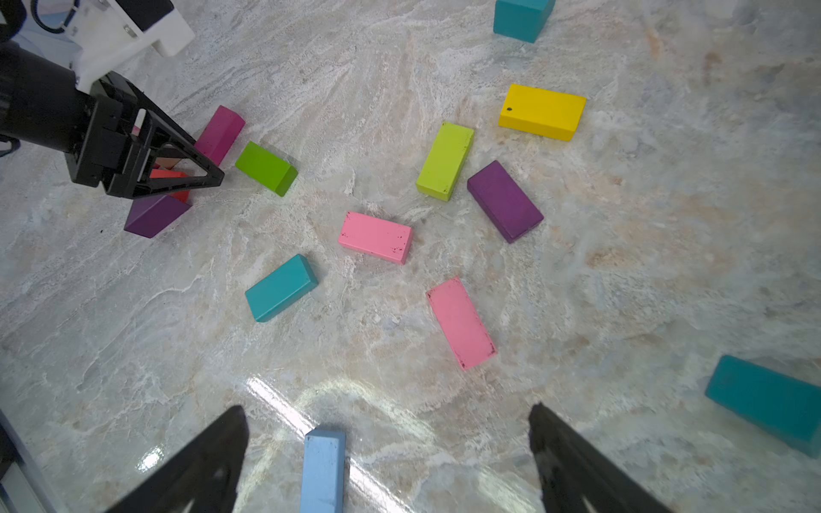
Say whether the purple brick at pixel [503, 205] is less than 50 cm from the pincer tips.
Yes
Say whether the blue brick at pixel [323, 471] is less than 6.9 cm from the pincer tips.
No
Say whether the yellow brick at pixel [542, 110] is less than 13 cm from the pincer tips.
No
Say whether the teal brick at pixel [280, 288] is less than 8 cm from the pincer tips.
No
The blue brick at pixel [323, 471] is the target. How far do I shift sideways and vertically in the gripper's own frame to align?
5.2 cm to the left; 14.0 cm down
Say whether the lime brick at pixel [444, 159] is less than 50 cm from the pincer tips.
Yes
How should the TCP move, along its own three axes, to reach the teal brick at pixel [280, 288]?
10.0 cm to the left; 4.9 cm down; 15.2 cm forward
